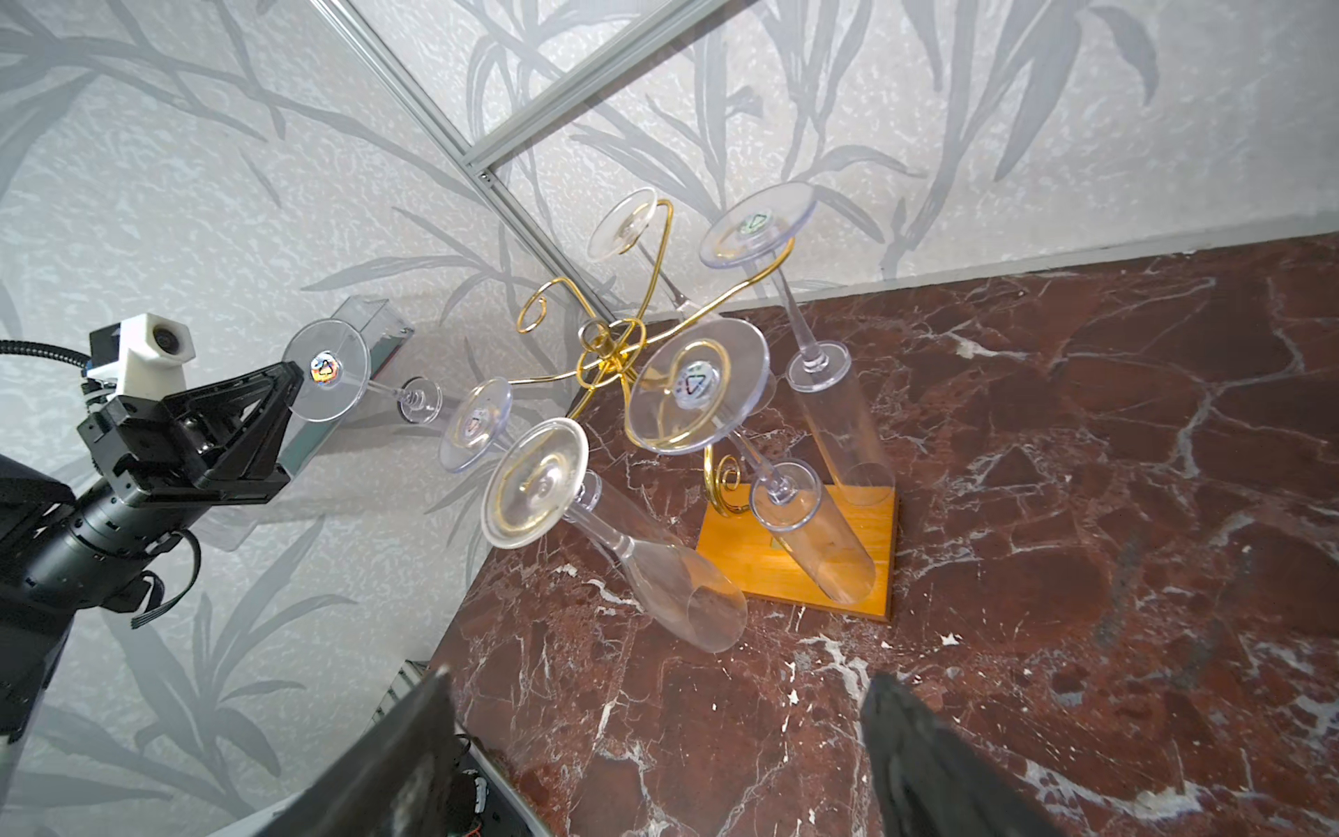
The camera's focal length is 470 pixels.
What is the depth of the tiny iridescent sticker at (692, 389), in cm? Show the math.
Real size ≈ 2.4 cm
Endpoints: (685, 409), (704, 360)
Size in pixels = √((704 - 685)² + (409 - 360)²) = 53 px
Depth = focal length · real size / size in pixels = 470 · 2.4 / 53 = 21.3 cm
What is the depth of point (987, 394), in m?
0.482
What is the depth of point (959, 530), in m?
0.432
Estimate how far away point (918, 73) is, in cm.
46.6
